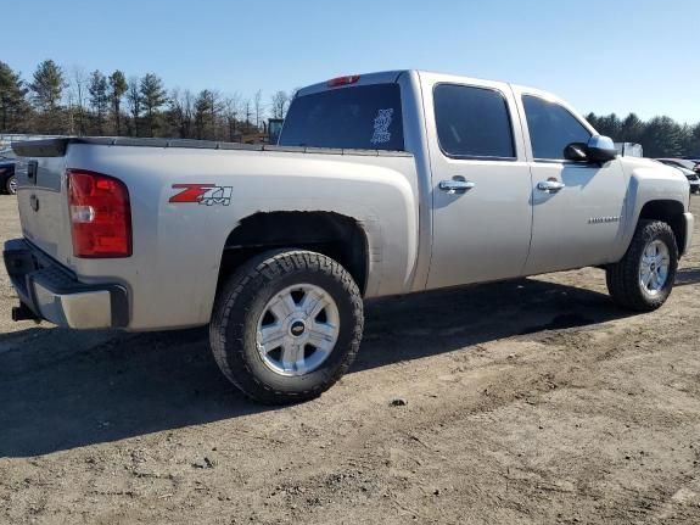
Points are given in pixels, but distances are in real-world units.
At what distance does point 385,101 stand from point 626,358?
8.54 feet

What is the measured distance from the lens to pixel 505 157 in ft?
14.9

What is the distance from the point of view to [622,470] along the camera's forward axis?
2.92 metres

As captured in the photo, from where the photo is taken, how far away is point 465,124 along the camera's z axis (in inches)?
172

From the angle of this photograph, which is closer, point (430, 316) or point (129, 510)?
point (129, 510)

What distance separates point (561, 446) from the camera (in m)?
3.16

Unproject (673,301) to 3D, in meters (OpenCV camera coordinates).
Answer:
(3.42, 0.41, 6.37)

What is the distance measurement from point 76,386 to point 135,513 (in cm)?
155

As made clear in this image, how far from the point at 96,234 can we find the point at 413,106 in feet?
7.28

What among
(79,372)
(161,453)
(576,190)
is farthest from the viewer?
(576,190)

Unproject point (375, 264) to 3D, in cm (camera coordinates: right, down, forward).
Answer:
(16, 1, 384)

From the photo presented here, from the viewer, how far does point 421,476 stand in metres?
2.84

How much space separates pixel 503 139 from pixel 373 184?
1.44m

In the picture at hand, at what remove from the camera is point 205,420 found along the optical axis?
3393mm

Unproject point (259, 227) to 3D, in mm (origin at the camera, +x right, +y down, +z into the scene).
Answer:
(-530, -209, 3589)

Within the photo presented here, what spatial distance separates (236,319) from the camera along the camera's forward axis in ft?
10.9

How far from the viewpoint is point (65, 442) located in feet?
10.3

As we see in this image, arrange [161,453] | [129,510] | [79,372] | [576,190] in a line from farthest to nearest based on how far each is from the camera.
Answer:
[576,190]
[79,372]
[161,453]
[129,510]

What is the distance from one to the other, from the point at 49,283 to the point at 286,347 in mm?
1306

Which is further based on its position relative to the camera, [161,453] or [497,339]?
[497,339]

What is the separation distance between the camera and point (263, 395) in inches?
137

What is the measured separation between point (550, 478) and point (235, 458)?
1.51m

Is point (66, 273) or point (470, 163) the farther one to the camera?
point (470, 163)
